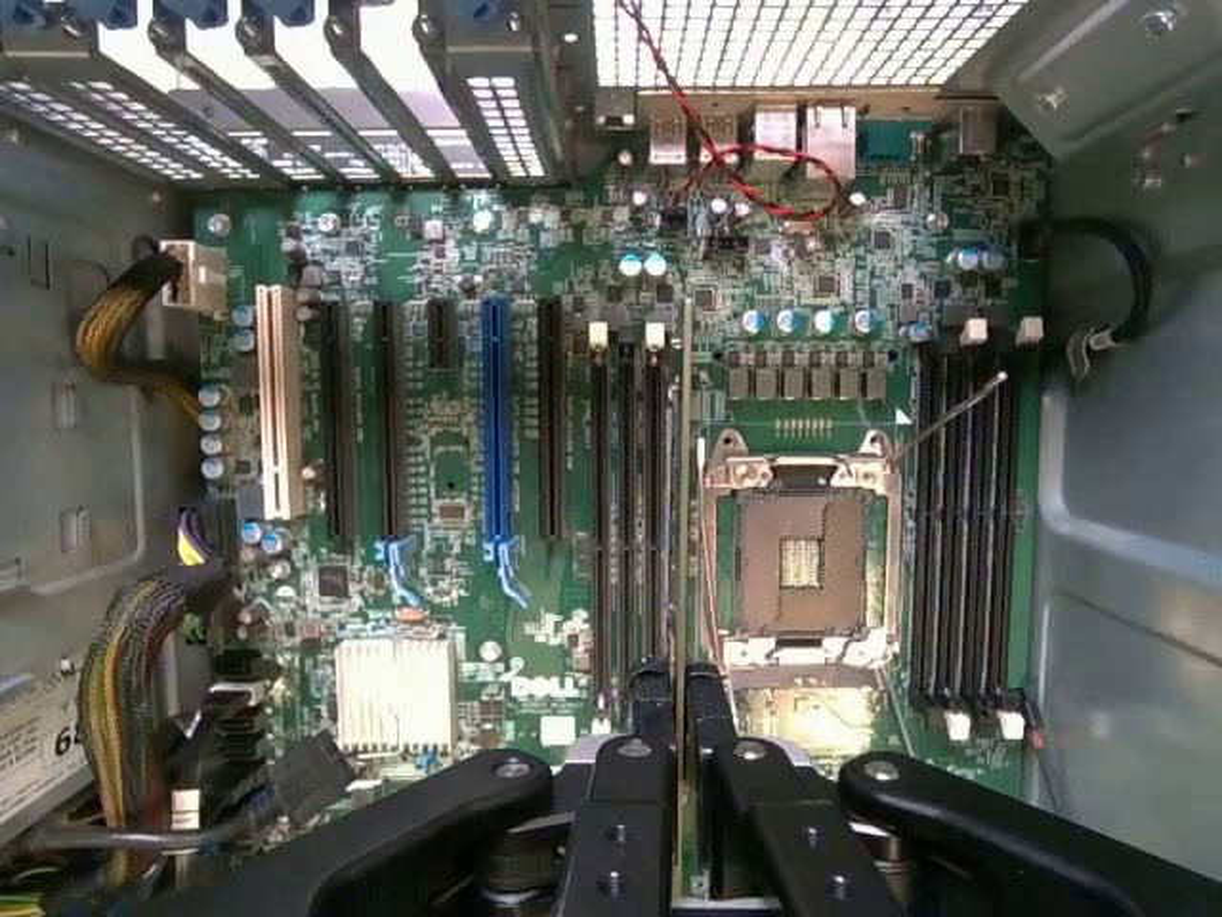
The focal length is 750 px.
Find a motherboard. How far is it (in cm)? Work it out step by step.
Pixel: (541, 440)
Edges: (203, 458), (1036, 456)
Size in the image = √((1036 - 203)² + (458 - 456)²) = 833 px
Real size ≈ 31.8 cm
Depth = focal length · real size / size in the image = 750 · 31.8 / 833 = 28.6 cm
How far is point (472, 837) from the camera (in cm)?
9.3
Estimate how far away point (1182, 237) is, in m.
0.214
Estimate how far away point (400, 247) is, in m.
0.284
